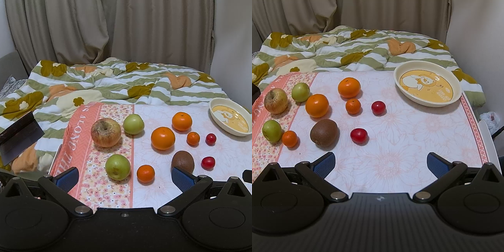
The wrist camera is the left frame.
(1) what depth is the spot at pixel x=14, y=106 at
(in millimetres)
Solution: approx. 752 mm
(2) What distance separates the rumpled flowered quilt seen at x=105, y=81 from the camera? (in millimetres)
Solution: approx. 988 mm
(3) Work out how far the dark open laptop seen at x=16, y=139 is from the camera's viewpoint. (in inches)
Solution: approx. 25.7 in
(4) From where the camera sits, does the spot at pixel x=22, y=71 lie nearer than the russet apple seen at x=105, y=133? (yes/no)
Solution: no
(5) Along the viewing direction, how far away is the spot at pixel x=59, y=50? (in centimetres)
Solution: approx. 121.7 cm
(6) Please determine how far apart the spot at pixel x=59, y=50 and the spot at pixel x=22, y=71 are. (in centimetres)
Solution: approx. 51.5 cm
